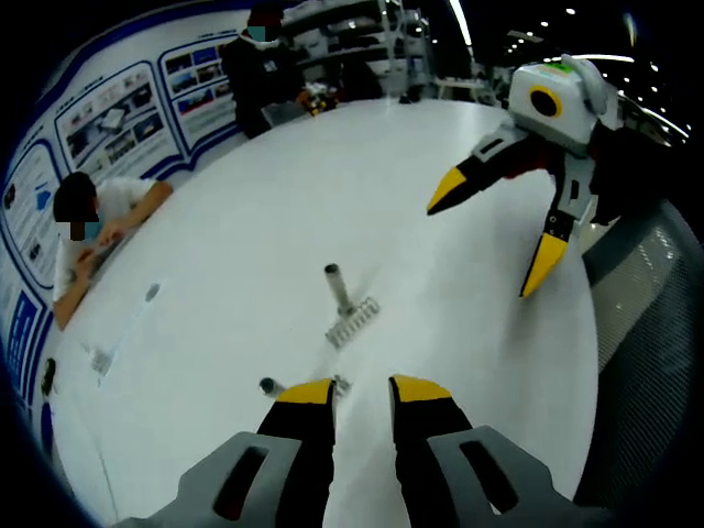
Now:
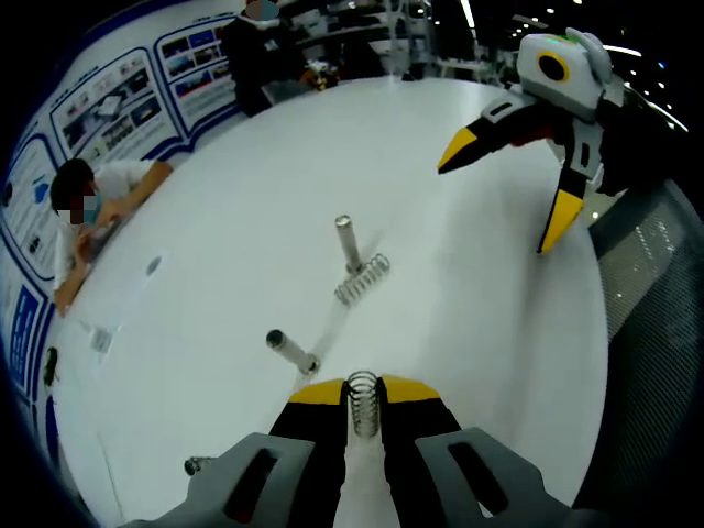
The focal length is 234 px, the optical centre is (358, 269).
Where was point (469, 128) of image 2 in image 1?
[459, 168]
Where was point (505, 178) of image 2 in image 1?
[498, 210]
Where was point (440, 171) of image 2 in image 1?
[429, 212]
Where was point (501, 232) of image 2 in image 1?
[491, 269]
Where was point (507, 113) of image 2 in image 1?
[498, 150]
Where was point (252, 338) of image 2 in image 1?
[247, 374]
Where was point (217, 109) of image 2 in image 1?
[218, 128]
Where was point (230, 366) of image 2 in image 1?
[227, 400]
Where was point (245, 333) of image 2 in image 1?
[241, 369]
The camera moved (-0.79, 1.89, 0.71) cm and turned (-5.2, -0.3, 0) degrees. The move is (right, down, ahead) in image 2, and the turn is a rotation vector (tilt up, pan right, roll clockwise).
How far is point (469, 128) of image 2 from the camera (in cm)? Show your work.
Match in image 1: (459, 168)
Lens distortion: too large to triangulate
Depth ≈ 16.1 cm
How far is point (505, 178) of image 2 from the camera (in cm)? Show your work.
Match in image 1: (498, 210)
Lens distortion: too large to triangulate
Depth ≈ 26.4 cm
